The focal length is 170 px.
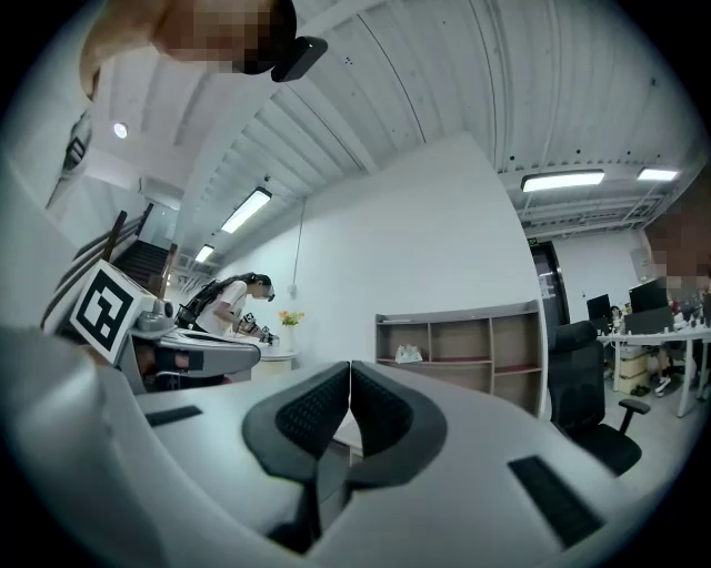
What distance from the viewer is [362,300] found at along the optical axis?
120.0 cm

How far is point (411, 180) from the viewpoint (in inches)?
48.15

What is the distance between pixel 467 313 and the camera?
80.1 centimetres

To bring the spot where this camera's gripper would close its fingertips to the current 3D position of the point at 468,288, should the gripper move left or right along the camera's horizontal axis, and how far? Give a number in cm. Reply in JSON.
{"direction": "right", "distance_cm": 64.7}

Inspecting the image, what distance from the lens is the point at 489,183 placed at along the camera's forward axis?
0.869 meters

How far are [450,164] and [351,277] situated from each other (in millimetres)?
1210

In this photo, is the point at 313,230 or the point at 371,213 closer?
the point at 371,213

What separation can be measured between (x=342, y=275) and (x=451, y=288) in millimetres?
814

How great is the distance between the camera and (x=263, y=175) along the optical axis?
1.625 metres

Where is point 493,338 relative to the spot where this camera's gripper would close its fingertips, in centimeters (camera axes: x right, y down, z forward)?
(72.3, 24.5, 58.7)

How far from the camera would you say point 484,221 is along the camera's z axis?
856mm

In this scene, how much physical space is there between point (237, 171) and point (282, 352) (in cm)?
200.3

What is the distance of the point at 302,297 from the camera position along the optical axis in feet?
5.142

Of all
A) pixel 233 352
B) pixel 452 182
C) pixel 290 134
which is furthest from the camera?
pixel 290 134

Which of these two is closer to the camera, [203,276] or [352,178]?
[352,178]

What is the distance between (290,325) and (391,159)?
5.829 feet

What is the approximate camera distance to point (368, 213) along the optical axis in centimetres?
138.1

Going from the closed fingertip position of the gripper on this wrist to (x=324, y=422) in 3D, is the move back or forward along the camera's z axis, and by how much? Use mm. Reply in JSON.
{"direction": "back", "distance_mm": 31}

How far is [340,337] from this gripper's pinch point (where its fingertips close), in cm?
118.0

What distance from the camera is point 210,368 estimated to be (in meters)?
0.117

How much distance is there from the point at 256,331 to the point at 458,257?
1608 millimetres

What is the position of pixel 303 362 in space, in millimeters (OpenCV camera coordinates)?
(-449, 715, 1360)

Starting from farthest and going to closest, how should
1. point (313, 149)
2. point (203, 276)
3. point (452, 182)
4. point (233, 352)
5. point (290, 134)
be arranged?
point (203, 276) > point (313, 149) > point (290, 134) > point (452, 182) > point (233, 352)

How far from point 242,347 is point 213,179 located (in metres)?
2.502

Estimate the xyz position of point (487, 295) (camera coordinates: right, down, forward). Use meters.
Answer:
(0.722, 0.079, 0.776)

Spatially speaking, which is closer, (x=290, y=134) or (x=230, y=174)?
(x=290, y=134)

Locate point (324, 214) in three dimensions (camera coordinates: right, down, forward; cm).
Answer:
(-32.1, -71.7, 171.4)
